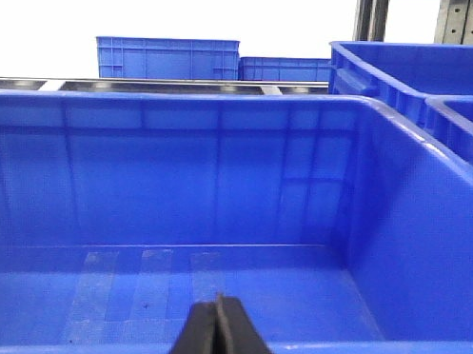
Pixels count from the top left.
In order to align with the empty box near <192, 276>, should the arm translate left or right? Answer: Left.
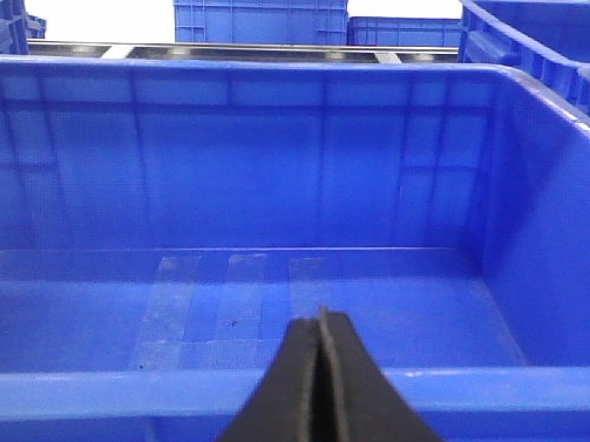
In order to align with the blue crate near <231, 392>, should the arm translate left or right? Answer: Left.
